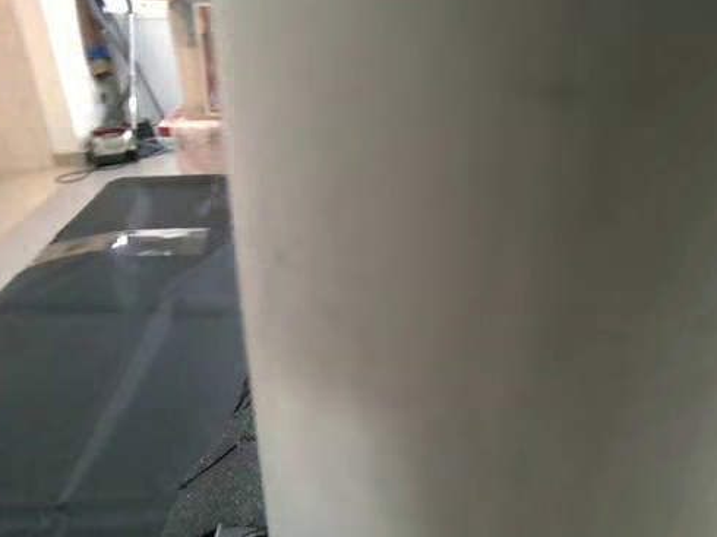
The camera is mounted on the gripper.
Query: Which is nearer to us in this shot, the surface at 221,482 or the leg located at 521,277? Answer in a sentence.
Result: Measured from the camera, the closer of the surface at 221,482 and the leg located at 521,277 is the leg located at 521,277.
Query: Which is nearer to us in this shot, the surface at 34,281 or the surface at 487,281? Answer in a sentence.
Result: Measured from the camera, the closer of the surface at 34,281 and the surface at 487,281 is the surface at 487,281.
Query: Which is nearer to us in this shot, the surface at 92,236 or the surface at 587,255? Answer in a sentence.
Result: Measured from the camera, the closer of the surface at 92,236 and the surface at 587,255 is the surface at 587,255.
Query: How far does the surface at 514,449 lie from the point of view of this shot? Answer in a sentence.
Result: The estimated depth of the surface at 514,449 from the camera is 49mm.
